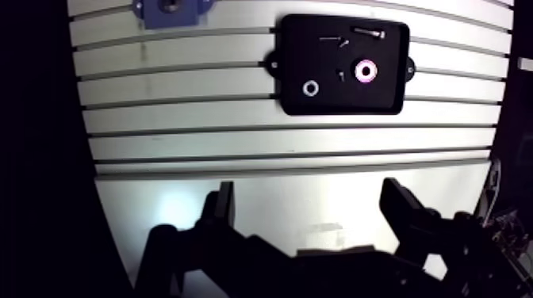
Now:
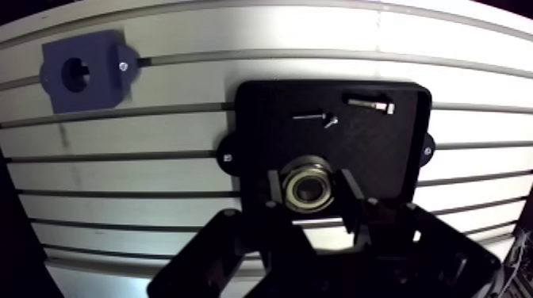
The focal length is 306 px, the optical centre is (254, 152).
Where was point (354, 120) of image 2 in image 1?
[358, 43]
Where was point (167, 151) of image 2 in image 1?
[229, 62]
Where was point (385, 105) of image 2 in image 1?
[378, 33]
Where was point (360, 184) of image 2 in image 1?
[363, 93]
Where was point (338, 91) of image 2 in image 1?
[347, 23]
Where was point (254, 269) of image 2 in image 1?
[285, 168]
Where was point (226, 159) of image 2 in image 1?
[273, 66]
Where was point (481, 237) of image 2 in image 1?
[462, 156]
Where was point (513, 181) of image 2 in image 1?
[484, 108]
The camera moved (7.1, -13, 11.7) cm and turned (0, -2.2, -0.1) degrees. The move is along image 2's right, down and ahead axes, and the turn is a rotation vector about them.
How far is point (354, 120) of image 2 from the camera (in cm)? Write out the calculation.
In image 1: (358, 43)
Lens distortion: too large to triangulate
Estimated depth ≈ 29.5 cm
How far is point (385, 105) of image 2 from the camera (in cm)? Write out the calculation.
In image 1: (378, 33)
Lens distortion: too large to triangulate
Estimated depth ≈ 27.4 cm
